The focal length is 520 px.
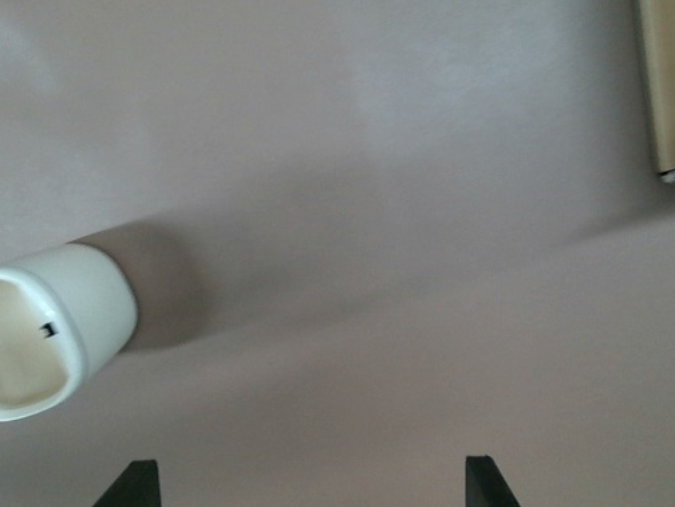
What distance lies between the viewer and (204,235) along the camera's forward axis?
53.2 cm

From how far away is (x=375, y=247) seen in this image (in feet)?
1.70

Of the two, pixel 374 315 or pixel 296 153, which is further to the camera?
pixel 374 315

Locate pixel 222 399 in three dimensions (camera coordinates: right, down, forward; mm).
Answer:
(-128, 164, 576)

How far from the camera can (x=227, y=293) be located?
1.790 feet

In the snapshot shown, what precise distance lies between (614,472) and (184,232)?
0.54 meters

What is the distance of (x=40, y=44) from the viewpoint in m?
0.50

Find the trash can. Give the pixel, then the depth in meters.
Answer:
[23, 335], 0.475 meters

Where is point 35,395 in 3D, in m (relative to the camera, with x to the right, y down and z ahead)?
(-0.273, 0.128, 0.465)

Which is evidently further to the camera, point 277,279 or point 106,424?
point 106,424

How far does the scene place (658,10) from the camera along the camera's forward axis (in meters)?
0.43

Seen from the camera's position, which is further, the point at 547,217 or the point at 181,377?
the point at 181,377

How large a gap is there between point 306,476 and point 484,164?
40.0cm

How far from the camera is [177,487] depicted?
0.61 metres

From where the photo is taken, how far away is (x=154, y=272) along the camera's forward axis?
0.55 metres

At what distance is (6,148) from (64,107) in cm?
7.8

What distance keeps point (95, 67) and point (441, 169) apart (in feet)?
1.13

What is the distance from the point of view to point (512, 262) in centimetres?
51.1
